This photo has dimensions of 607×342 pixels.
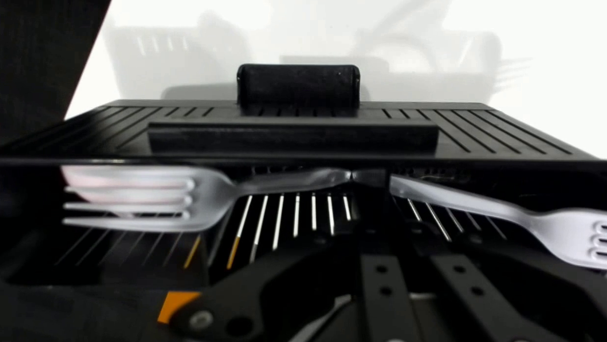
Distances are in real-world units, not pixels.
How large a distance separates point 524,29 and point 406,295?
248mm

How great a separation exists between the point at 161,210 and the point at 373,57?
189mm

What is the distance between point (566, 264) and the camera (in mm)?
107

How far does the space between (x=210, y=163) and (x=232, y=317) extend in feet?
0.207

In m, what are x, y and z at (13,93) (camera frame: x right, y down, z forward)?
(-0.815, -0.219, 1.020)

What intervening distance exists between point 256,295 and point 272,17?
0.209 metres

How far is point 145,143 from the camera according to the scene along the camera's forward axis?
149mm

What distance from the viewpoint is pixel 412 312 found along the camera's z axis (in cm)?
7.9

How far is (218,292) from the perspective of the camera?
3.74 inches

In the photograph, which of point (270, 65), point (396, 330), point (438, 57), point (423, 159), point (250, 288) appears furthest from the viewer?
point (438, 57)

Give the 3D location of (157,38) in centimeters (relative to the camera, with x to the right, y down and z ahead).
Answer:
(-10.4, -9.4, 25.7)

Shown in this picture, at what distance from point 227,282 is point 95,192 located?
0.073 meters

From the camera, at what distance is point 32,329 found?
1298 mm

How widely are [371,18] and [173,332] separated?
9.19 inches

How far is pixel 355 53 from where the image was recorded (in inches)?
10.28

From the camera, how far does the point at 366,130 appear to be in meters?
0.143

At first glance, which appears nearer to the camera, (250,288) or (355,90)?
(250,288)

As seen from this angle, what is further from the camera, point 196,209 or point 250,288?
point 196,209

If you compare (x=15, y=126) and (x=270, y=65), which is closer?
(x=270, y=65)

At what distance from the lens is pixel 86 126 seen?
17.5 centimetres

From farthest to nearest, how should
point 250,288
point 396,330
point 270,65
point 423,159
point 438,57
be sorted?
point 438,57, point 270,65, point 423,159, point 250,288, point 396,330

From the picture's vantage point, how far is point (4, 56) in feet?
3.219

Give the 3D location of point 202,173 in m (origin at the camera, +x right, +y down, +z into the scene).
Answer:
(-0.038, 0.001, 0.134)
